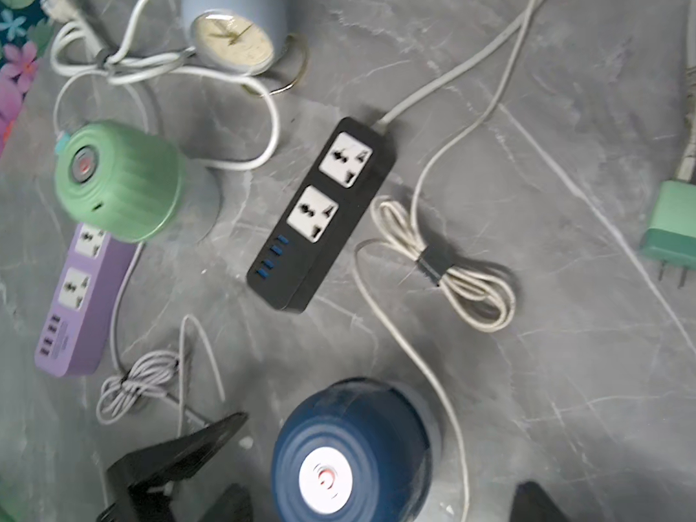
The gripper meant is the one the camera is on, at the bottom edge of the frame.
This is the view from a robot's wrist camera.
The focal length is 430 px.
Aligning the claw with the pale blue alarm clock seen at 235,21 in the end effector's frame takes 11.3cm left and 9.3cm up.
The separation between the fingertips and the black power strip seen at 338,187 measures 28.2cm.
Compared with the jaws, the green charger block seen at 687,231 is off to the right.
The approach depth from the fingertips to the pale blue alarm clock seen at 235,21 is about 33.7cm.
